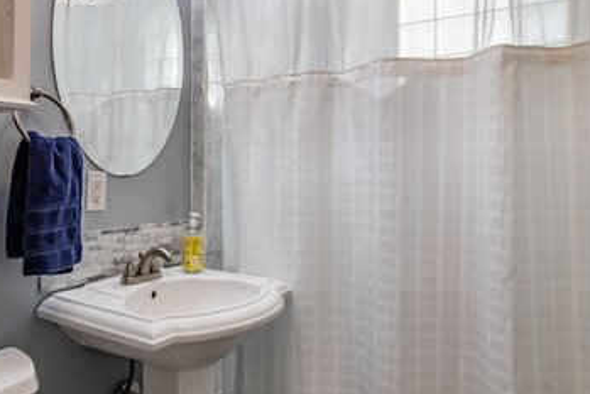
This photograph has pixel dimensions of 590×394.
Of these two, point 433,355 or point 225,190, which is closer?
point 433,355

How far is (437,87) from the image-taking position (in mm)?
1380

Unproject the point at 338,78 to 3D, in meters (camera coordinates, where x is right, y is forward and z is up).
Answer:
(0.14, 1.51, 0.39)

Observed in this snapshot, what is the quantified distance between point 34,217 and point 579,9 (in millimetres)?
1422

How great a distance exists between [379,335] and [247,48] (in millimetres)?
1055

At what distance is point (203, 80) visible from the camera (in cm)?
174

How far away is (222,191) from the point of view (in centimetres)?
176

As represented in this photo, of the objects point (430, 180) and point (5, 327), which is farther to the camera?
point (430, 180)

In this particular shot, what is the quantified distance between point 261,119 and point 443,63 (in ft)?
2.02

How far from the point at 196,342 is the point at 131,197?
616mm

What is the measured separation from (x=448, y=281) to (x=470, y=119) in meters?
0.47

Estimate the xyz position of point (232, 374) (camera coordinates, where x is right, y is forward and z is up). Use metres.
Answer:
(-0.24, 1.74, -0.65)

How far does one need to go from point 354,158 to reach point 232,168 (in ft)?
1.54

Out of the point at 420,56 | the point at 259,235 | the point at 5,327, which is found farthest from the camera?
the point at 259,235

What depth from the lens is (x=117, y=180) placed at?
1.43 metres

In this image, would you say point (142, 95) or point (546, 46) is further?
point (142, 95)

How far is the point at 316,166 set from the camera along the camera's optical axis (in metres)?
1.56

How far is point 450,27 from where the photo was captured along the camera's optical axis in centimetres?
134

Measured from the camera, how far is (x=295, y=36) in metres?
1.55

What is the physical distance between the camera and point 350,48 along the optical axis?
4.88 feet

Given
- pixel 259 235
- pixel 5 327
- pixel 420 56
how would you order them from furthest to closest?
pixel 259 235 > pixel 420 56 > pixel 5 327

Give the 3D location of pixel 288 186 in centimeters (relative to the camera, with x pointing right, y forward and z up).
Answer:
(-3, 158, 4)

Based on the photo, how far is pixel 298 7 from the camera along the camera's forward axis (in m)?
1.54
